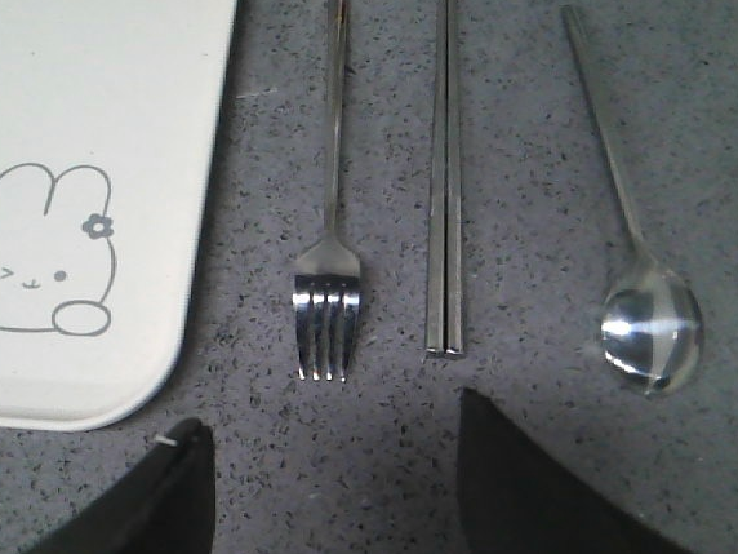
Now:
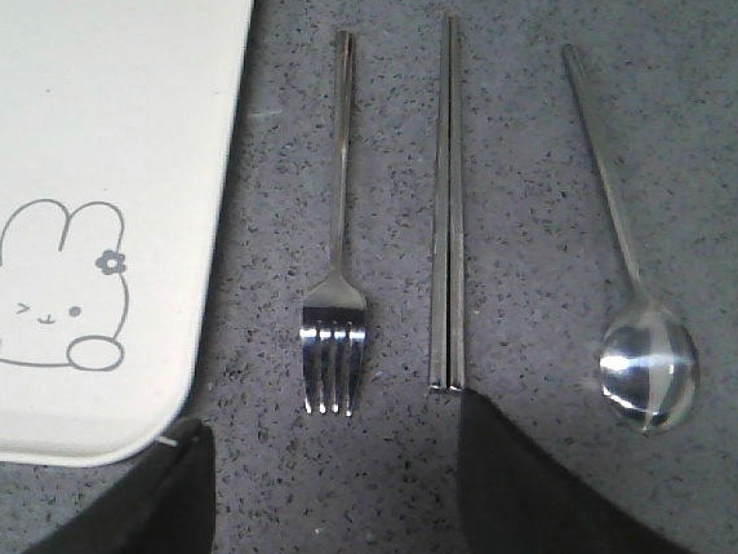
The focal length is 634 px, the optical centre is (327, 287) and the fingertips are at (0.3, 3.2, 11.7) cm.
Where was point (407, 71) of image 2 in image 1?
[402, 33]
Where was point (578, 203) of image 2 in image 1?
[579, 165]
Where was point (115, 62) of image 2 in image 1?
[101, 26]
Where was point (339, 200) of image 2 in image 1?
[333, 163]
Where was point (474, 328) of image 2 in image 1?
[472, 292]
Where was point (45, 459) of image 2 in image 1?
[29, 423]
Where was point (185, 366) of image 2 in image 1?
[174, 330]
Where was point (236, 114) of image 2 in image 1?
[227, 75]
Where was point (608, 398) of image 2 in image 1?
[610, 362]
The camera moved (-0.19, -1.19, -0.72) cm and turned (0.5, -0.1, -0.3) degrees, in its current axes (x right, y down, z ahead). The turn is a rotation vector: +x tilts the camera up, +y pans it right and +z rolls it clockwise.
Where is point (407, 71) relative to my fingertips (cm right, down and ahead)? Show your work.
Same point in image 1: (402, 33)
Lens distortion: small
With the camera's turn undone = (402, 33) rotated by (-0.5, 0.1, 0.3) degrees = (404, 40)
Shift in y = 40 - 71 = -31 px
Pixels from centre = 40 - 287 = -247 px
Depth = (focal length · move down - pixels from centre · move ahead) / shift = (634 · (-1.19) - (-247) · (-0.72)) / (-31) = (-754.46 - 177.84) / (-31) = -932.3 / (-31) = 30.1 cm
Right of the camera = (x - centre x) · depth / focal length = (407 - 327) · 30.1 / 634 = 3.8 cm
Down from the camera = (y - centre y) · depth / focal length = (71 - 287) · 30.1 / 634 = -10.3 cm
From the fingertips = (right, down, depth) - fingertips = (3.8, -10.3, 30.1) - (0.3, 3.2, 11.7) = (3.5, -13.5, 18.4) cm
Would the fingertips close on that exact spot? no
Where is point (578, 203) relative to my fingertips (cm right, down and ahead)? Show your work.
Same point in image 1: (579, 165)
Lens distortion: small
With the camera's turn undone = (579, 165) rotated by (-0.5, 0.1, 0.3) degrees = (580, 172)
Shift in y = 172 - 203 = -31 px
Pixels from centre = 172 - 287 = -115 px
Depth = (focal length · move down - pixels from centre · move ahead) / shift = (634 · (-1.19) - (-115) · (-0.72)) / (-31) = (-754.46 - 82.8) / (-31) = -837.26 / (-31) = 27.0 cm
Right of the camera = (x - centre x) · depth / focal length = (578 - 327) · 27.0 / 634 = 10.7 cm
Down from the camera = (y - centre y) · depth / focal length = (203 - 287) · 27.0 / 634 = -3.6 cm
From the fingertips = (right, down, depth) - fingertips = (10.7, -3.6, 27.0) - (0.3, 3.2, 11.7) = (10.4, -6.8, 15.3) cm
Would the fingertips close on that exact spot? no
